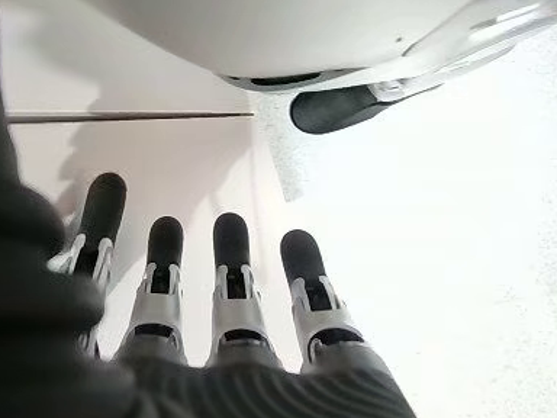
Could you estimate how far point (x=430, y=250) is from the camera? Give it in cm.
about 63.5 cm
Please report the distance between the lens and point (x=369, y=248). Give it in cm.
about 63.9 cm
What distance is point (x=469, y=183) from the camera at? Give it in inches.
about 24.1 in
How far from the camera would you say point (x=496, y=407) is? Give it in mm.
about 680 mm
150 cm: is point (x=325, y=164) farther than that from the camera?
no
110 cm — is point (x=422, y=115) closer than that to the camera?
yes
